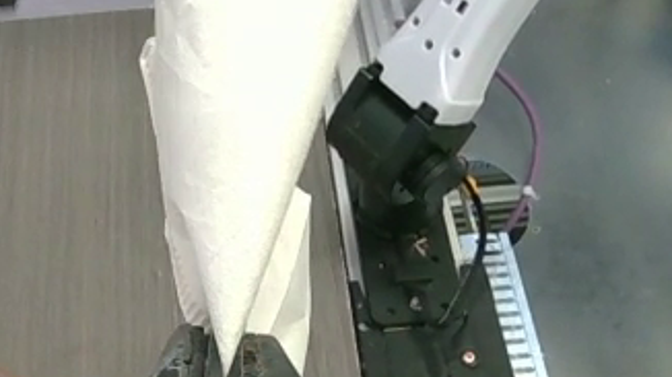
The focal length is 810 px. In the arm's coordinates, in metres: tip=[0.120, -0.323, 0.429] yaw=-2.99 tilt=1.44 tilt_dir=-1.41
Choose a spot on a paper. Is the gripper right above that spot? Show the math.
Paper: at (240, 56)
Going straight down, the gripper lands at: (227, 346)
Error right in the image ≈ 0.006 m
Error up in the image ≈ 0.028 m
Image right, in the arm's axes = (cos(yaw), sin(yaw)) = (cos(-2.99), sin(-2.99)) = (-0.989, -0.151)
Image up, in the arm's axes = (-sin(yaw), cos(yaw)) = (0.151, -0.989)
Move = error right · image right + error up · image up = 0.006 · (-0.989, -0.151) + 0.028 · (0.151, -0.989) = (-0.002, -0.029) m
Goal = tip + move = (0.120, -0.323) + (-0.002, -0.029) = (0.118, -0.352) m
Distance to move = √((-0.002)² + (-0.029)²) = 0.029 m
Lined up (within 0.02 m)? 0.029 ≥ 0.02, so no
